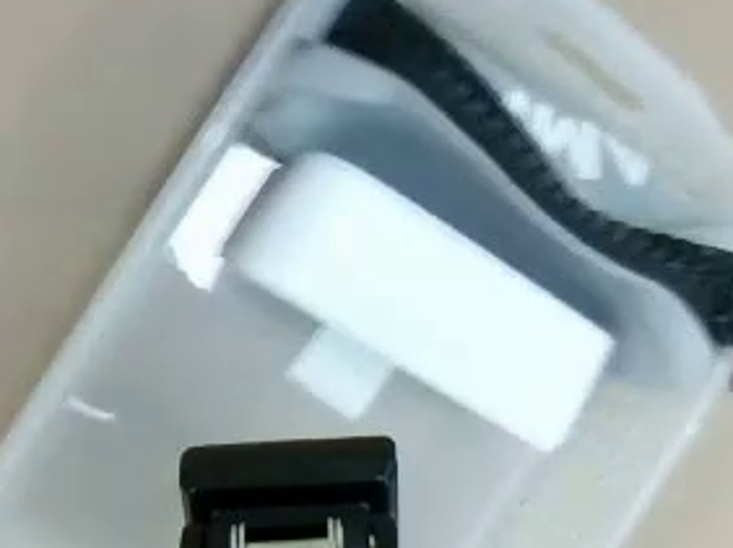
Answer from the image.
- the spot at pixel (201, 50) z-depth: 0.364 meters
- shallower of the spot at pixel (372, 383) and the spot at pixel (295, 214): The spot at pixel (295, 214)
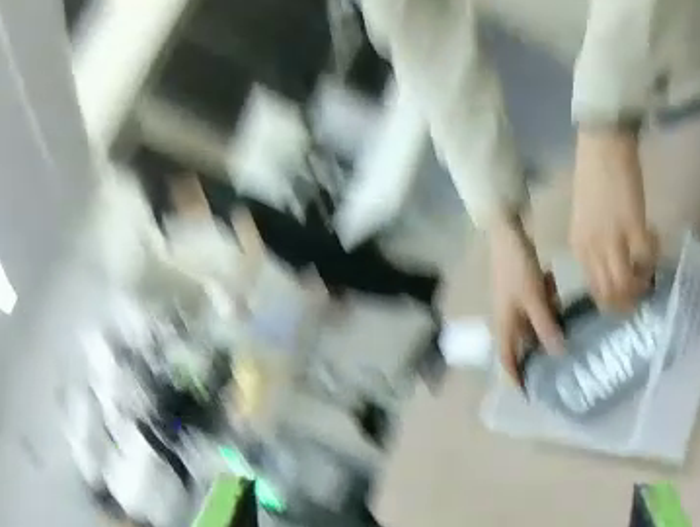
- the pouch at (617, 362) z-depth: 0.716 meters
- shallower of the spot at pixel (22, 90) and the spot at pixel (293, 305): The spot at pixel (293, 305)
